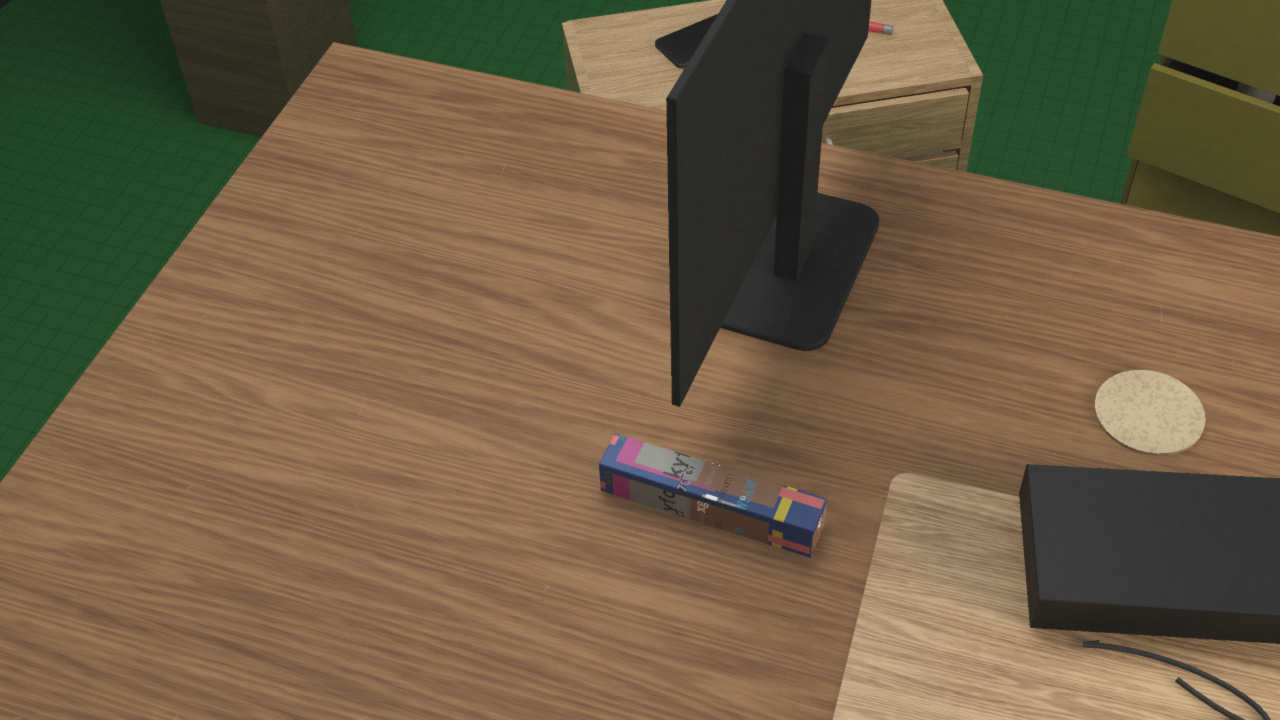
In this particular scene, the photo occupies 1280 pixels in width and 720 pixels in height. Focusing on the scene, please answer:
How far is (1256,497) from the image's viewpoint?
1.379 metres

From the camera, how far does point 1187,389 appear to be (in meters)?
1.517

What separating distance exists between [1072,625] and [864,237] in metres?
0.495

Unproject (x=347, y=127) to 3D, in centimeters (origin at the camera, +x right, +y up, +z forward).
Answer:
(-33.9, 26.9, 181.2)

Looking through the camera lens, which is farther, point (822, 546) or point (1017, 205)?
point (1017, 205)

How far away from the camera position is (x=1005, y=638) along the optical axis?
1.346m

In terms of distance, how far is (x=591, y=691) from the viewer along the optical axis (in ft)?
4.344

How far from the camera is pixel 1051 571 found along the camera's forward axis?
133.5 centimetres

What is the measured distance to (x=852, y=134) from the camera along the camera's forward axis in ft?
6.882

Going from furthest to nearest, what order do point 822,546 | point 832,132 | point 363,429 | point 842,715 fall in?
point 832,132 → point 363,429 → point 822,546 → point 842,715

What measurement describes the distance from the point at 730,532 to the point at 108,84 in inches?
81.01

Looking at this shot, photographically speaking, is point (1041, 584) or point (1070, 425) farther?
point (1070, 425)

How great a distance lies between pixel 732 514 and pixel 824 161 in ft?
1.694

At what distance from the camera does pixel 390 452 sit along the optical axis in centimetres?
149.8

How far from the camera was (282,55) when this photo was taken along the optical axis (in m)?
2.731

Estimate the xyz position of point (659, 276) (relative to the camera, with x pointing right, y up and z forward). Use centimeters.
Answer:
(2.0, 8.8, 164.1)

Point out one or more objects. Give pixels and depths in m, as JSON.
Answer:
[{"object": "monitor", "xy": [759, 176], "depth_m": 1.451}]

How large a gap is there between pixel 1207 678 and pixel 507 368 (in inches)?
27.85
